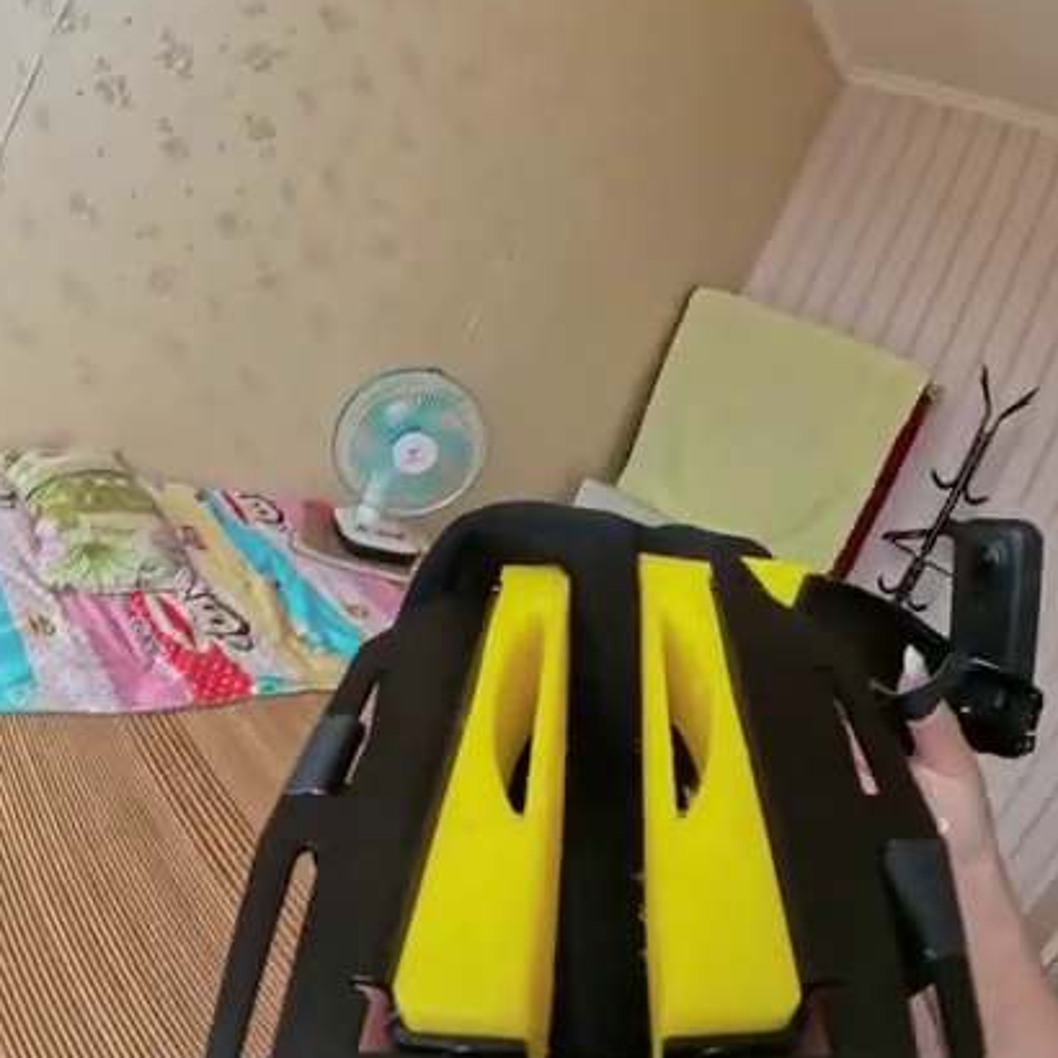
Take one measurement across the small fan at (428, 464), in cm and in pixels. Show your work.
Physical size ≈ 42.0 cm
Endpoints: (334, 464), (483, 464)
Size in the image = 483 - 334 = 149 px
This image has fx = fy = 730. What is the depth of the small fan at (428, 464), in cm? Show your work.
Distance from the camera = focal length · physical size / size in the image = 730 · 42.0 / 149 = 205.8 cm
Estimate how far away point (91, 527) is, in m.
1.24
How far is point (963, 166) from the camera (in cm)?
262.9
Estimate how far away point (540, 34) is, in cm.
183.7
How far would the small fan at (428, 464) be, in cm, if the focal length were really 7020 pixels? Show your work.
Distance from the camera = focal length · physical size / size in the image = 7020 · 42.0 / 149 = 1978.8 cm
